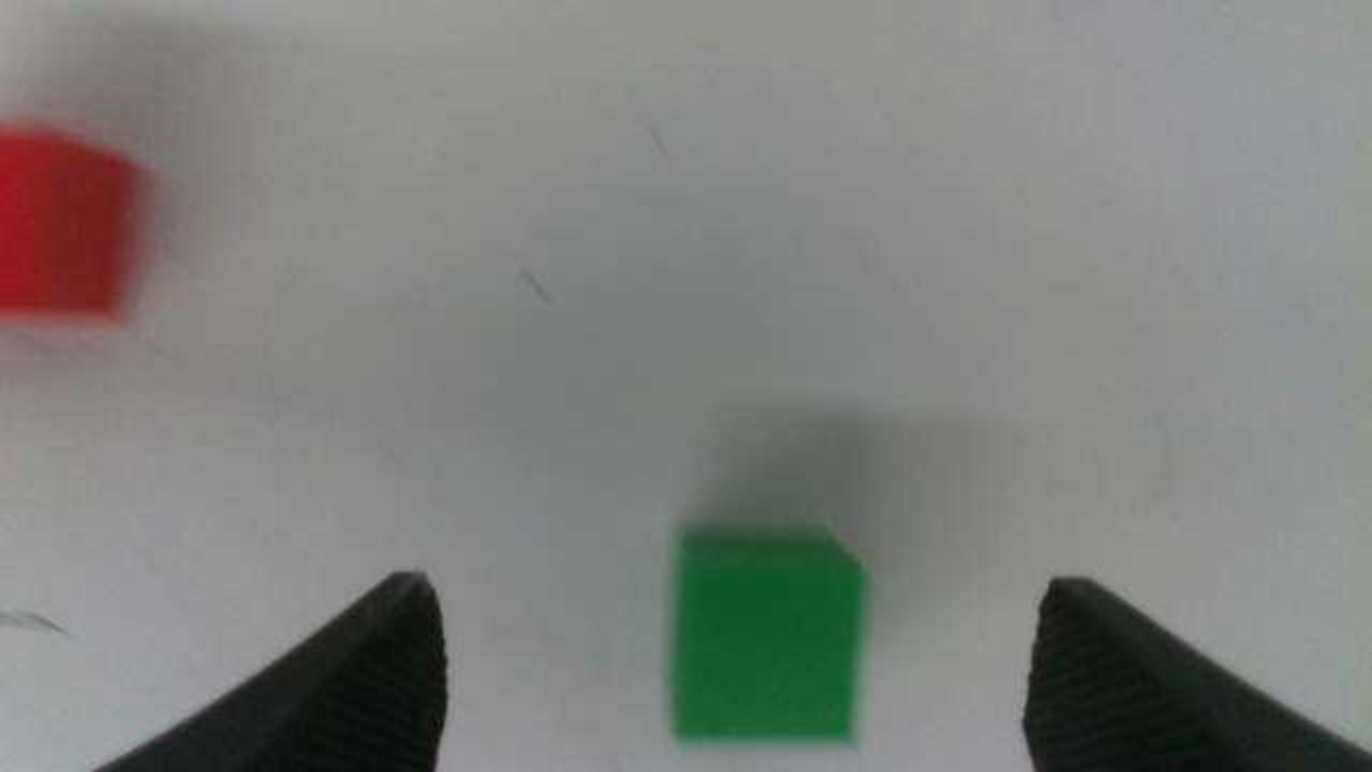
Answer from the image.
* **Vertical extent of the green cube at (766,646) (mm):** 53
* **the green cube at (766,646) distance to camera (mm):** 245
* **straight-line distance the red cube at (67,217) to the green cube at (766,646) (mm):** 220
